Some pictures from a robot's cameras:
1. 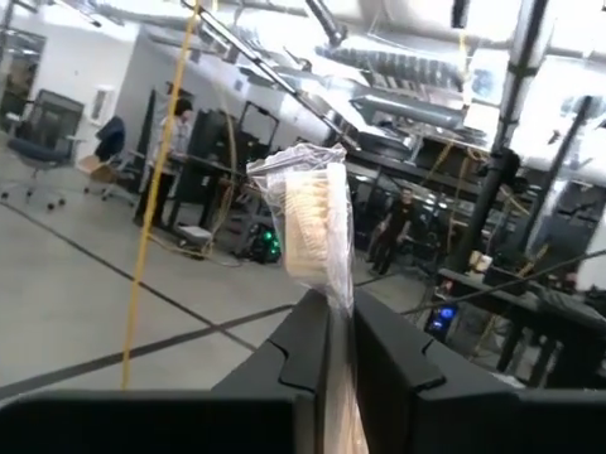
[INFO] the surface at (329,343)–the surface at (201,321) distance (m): 2.71
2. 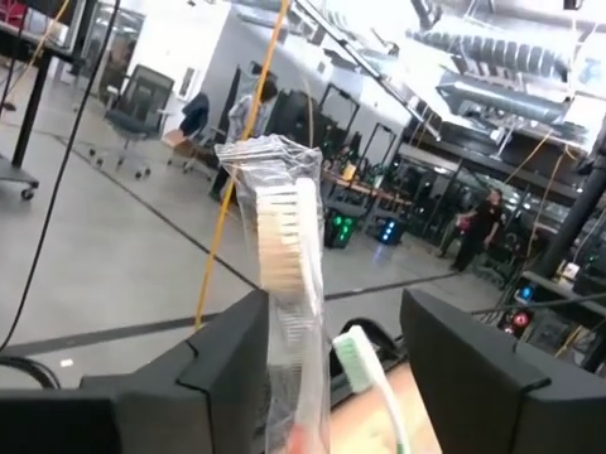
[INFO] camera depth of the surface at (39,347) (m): 1.46
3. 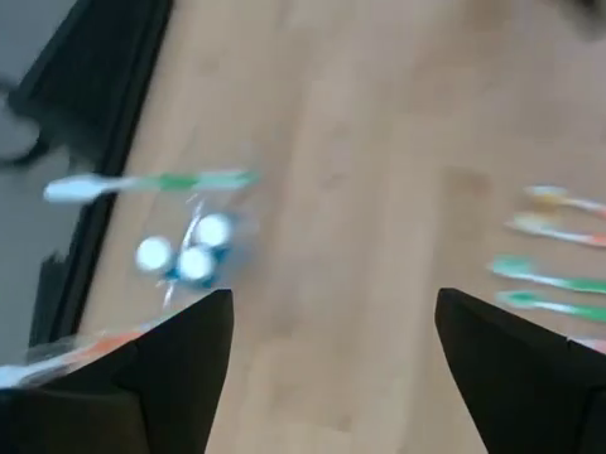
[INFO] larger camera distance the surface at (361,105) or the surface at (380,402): surface at (361,105)
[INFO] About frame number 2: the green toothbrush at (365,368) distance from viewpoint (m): 0.18
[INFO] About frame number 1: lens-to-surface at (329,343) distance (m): 0.09
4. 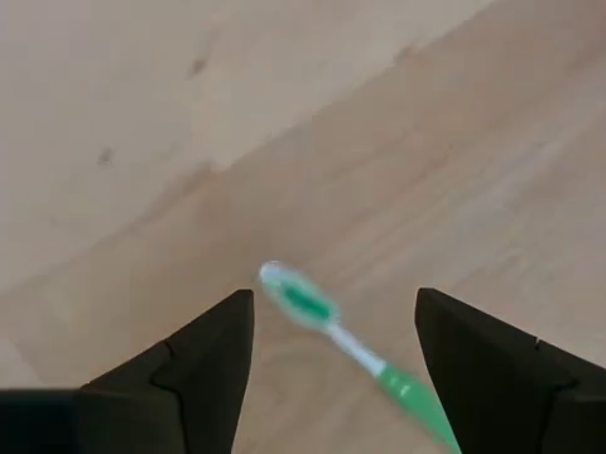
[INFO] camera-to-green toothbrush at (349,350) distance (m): 0.17
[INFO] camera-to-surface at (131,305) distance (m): 0.15
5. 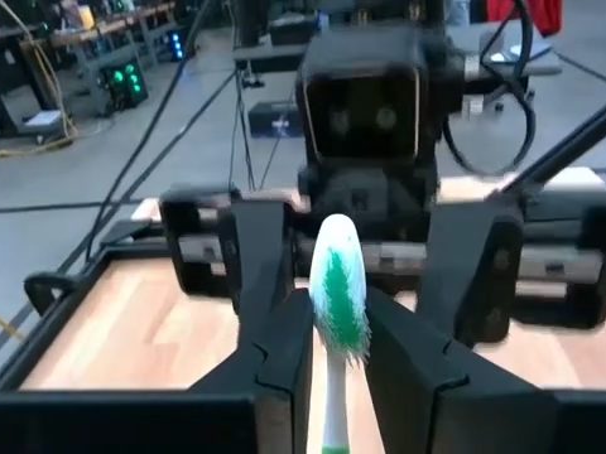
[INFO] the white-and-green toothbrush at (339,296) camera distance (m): 0.09
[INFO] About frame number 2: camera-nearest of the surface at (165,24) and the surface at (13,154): surface at (13,154)
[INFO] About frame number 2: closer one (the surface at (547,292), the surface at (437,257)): surface at (547,292)
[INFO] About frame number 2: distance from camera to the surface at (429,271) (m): 5.00
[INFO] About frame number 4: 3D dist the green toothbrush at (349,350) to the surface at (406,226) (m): 0.06
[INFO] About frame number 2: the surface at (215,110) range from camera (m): 5.01
